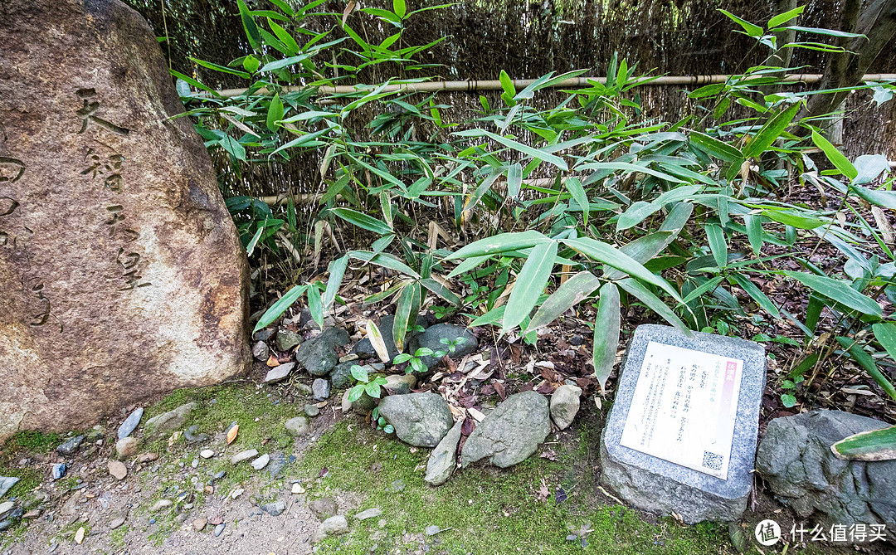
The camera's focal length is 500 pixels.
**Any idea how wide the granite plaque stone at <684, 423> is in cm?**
31.0 cm

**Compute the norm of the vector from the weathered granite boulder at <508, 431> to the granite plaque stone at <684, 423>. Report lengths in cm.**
37.8 cm

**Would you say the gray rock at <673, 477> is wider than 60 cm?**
no

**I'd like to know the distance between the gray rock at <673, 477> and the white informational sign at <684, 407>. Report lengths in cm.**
14.5 cm

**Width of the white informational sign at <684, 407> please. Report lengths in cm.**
25.4 cm

